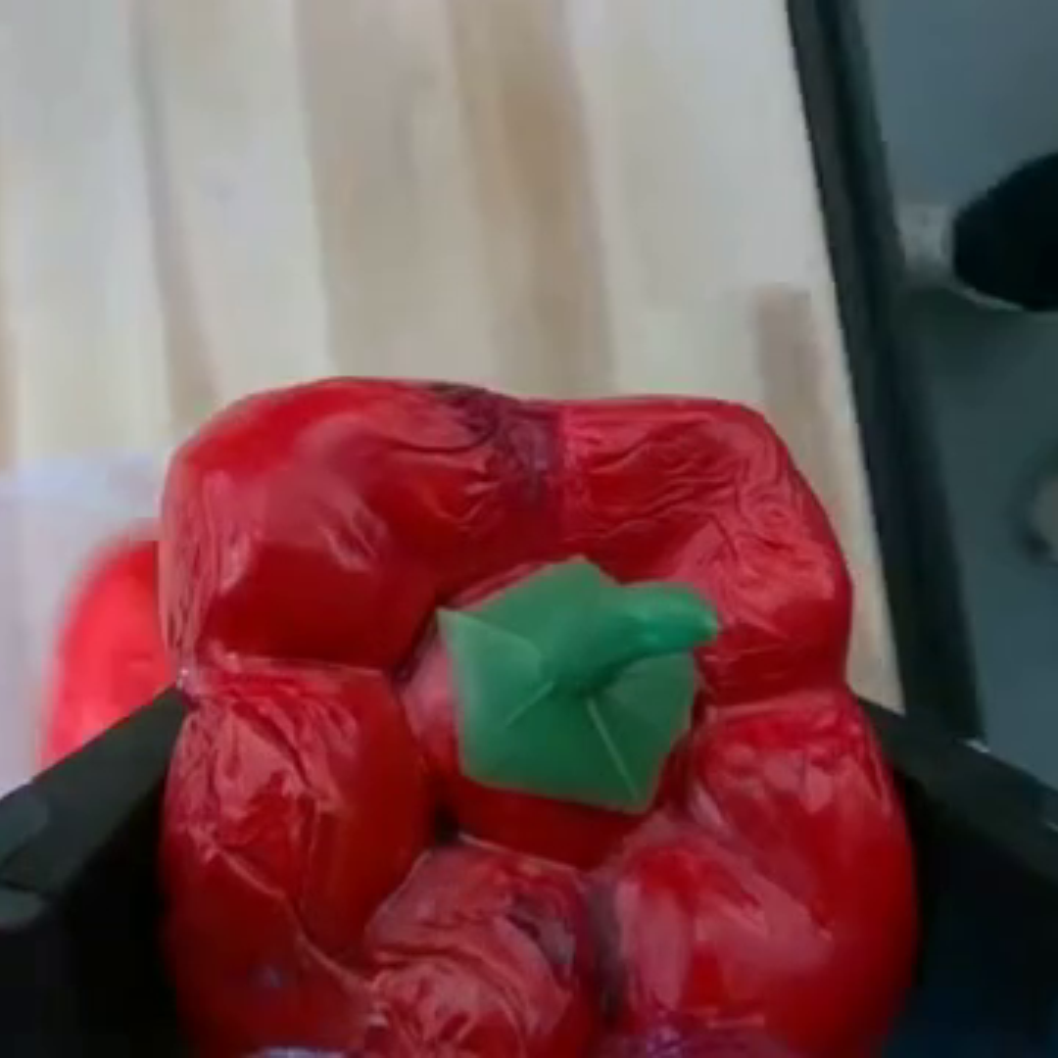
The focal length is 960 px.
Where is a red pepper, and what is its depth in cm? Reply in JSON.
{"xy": [530, 739], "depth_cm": 7.5}
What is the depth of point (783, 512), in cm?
8.3
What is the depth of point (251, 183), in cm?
27.1
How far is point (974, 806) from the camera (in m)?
0.070
